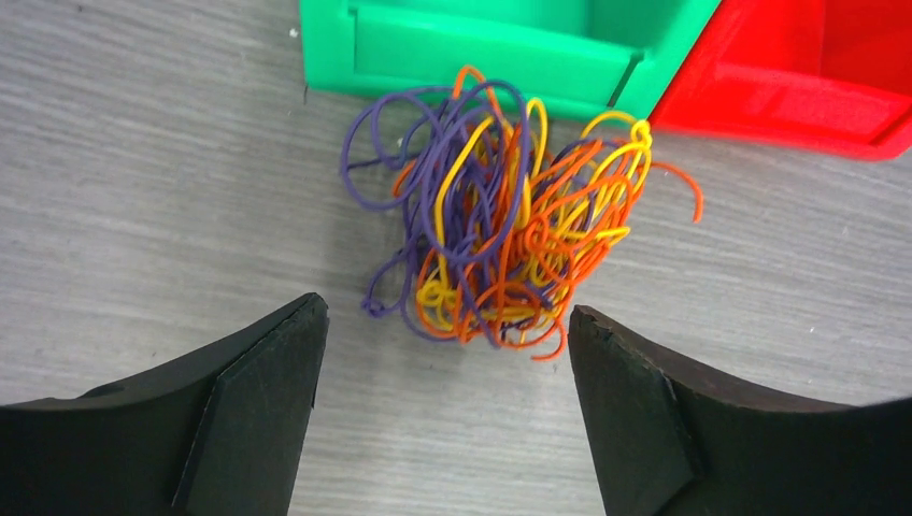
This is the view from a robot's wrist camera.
Prompt: Which side would I find the red bin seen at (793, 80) on relative to my fingers, left or right?
Response: Right.

Prompt: After a 50 mm push forward along its pointing axis, is the end effector still shy of the red bin?
Response: Yep.

